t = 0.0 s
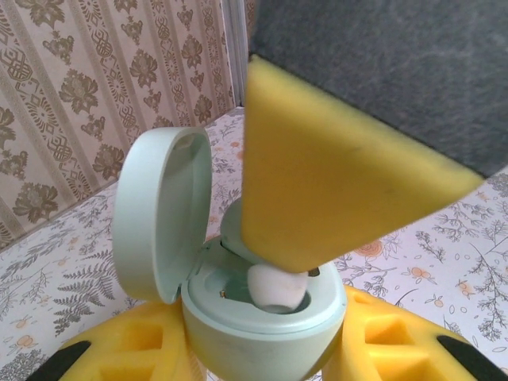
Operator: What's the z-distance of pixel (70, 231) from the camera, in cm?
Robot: About 47.1 cm.
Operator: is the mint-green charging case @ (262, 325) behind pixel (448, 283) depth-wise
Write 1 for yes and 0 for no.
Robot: 0
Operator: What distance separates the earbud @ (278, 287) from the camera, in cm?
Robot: About 6.3 cm.
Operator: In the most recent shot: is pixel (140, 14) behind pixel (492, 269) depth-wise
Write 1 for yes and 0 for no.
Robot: 1
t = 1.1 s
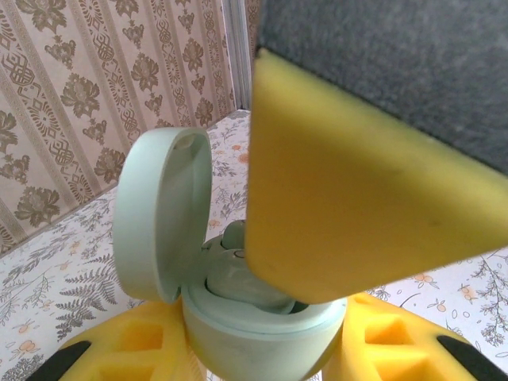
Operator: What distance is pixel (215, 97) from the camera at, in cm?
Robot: About 80.5 cm.
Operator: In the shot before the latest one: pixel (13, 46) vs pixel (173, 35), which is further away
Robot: Pixel (173, 35).
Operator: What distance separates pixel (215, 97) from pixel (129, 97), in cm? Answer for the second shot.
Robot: About 25.7 cm.
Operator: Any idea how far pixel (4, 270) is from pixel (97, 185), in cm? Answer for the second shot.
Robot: About 20.9 cm.
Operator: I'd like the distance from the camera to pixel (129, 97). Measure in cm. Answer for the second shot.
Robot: About 59.9 cm.
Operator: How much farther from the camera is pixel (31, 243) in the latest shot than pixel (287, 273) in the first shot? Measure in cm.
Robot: 39.8 cm.
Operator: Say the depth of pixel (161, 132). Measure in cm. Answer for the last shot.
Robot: About 6.4 cm.
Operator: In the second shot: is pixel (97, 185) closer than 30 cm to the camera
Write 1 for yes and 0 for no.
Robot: 0
